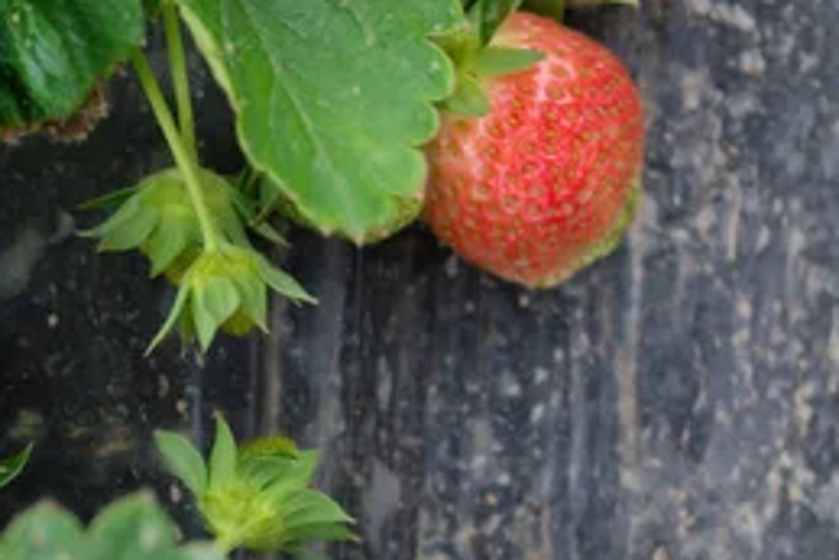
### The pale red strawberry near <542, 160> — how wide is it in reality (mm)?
33 mm.

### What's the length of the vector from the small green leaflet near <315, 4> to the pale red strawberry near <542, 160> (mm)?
71 mm.

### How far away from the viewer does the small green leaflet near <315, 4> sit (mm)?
416 mm.

